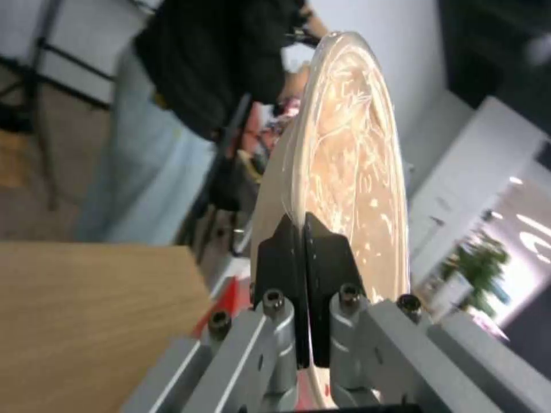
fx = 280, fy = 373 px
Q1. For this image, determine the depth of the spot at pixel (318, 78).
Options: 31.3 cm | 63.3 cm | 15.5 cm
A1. 15.5 cm

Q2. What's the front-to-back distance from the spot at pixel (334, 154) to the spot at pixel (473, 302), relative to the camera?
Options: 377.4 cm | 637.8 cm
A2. 377.4 cm

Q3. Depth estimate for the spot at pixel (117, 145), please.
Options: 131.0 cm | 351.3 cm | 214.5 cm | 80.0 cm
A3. 80.0 cm

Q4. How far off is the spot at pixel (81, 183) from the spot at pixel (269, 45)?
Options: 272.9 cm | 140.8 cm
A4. 140.8 cm

